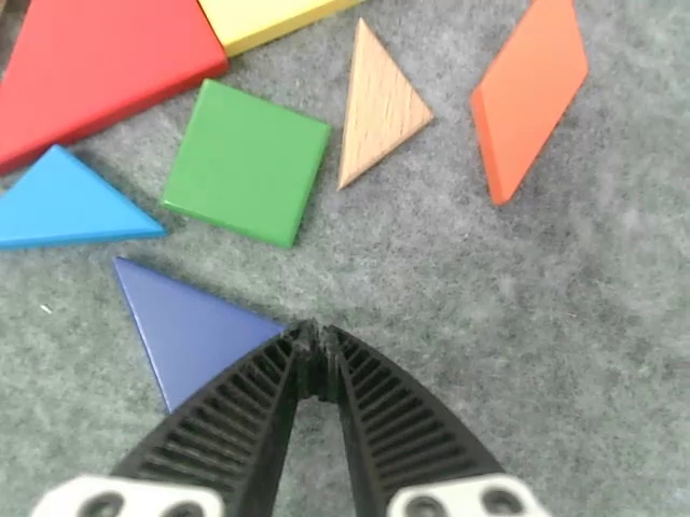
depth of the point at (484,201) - 14.8 cm.
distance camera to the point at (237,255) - 13.6 cm.
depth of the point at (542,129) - 14.4 cm.
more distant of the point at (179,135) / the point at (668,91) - The point at (668,91).
